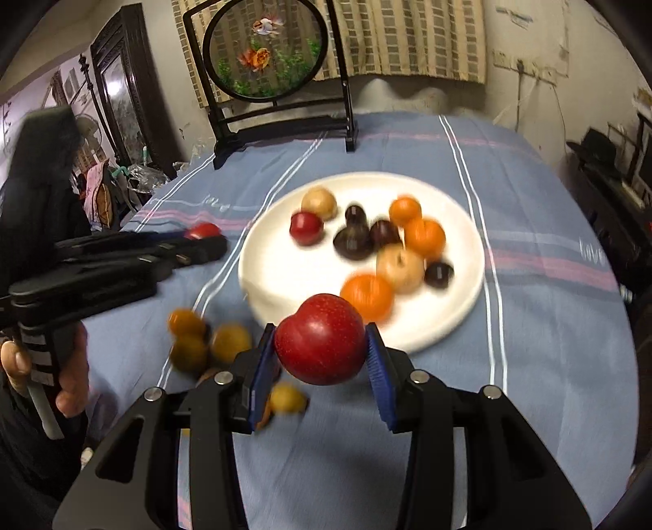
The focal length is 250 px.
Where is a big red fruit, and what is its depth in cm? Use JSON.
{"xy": [320, 345], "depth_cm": 9.7}
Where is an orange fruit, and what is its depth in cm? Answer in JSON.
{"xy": [370, 293], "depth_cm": 19.1}
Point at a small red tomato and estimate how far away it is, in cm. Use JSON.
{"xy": [202, 230], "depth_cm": 16.8}
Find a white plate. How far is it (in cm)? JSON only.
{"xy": [279, 273], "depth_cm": 27.2}
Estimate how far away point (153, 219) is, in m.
0.434
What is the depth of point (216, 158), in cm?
55.6
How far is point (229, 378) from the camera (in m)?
0.072
